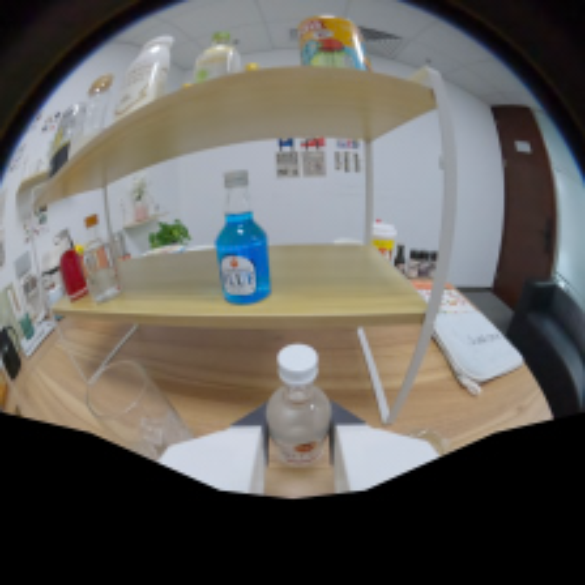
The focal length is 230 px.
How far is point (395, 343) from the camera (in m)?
0.359
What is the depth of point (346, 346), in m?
0.364
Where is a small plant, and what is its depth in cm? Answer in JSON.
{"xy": [168, 233], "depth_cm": 126.5}
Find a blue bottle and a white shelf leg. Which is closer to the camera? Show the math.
Blue bottle: pixel (241, 246), depth: about 15.2 cm
White shelf leg: pixel (450, 147), depth: about 9.2 cm
Compare the depths: 9.2 < 15.2
Closer: white shelf leg
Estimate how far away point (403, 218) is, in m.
1.829
